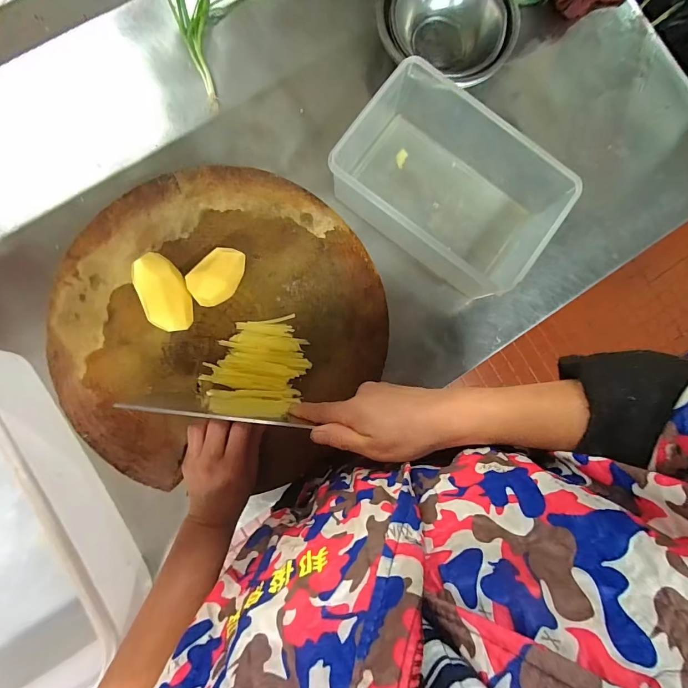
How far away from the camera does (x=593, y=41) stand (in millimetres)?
624

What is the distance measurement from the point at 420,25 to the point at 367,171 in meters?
0.255

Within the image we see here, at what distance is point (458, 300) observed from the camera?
556mm

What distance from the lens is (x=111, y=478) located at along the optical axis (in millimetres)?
518

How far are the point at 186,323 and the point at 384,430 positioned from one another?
26.6 cm

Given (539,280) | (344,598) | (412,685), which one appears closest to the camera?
(412,685)

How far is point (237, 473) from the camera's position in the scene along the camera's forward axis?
0.387m

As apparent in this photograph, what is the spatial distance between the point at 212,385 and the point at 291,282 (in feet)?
0.520

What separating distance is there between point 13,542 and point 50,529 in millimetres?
184

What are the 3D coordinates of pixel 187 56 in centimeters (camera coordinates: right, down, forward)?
(-24.7, -45.3, 57.9)

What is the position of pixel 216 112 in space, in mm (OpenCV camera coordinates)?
(-199, -360, 571)

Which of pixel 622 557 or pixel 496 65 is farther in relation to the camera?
pixel 496 65

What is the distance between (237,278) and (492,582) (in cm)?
37.6

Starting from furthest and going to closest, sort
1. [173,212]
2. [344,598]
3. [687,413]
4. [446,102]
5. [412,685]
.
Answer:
[446,102]
[173,212]
[687,413]
[344,598]
[412,685]

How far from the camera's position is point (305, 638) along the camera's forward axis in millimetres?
183

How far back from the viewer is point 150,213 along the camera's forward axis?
454mm

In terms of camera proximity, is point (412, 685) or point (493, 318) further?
point (493, 318)

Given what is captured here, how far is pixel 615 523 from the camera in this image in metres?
0.179

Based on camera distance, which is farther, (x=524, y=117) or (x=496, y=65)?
(x=524, y=117)

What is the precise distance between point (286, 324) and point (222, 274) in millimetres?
94

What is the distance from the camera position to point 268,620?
20.2 centimetres

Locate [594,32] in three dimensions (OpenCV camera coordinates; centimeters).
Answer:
(42.7, -53.1, 62.5)

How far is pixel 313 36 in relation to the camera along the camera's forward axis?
0.599 meters
